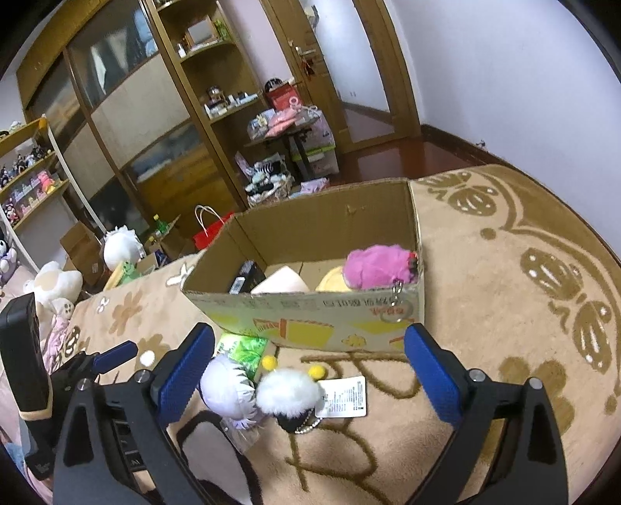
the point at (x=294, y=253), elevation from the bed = 2.0 centimetres
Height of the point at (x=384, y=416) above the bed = 0.0 centimetres
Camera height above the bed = 23.5 centimetres
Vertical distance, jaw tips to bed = 12.7 centimetres
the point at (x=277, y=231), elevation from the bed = 6.3 centimetres
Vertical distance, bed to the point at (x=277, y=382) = 4.5 centimetres
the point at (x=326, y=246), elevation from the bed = 2.7 centimetres
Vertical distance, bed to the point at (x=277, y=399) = 4.5 centimetres
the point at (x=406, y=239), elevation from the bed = 2.8 centimetres
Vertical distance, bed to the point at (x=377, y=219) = 6.1 centimetres
